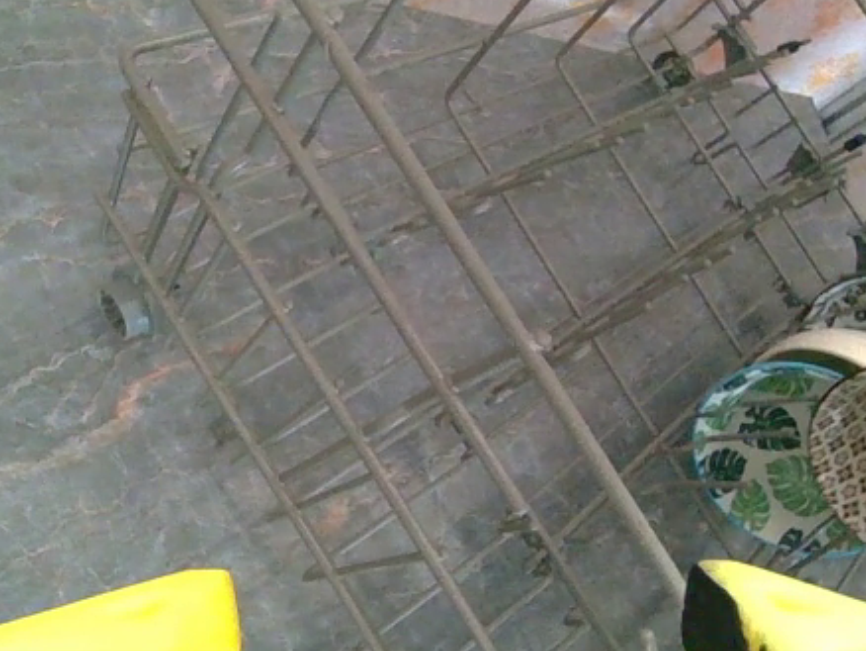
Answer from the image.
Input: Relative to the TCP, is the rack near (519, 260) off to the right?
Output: Yes.
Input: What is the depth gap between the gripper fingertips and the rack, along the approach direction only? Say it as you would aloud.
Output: Forty-one centimetres.
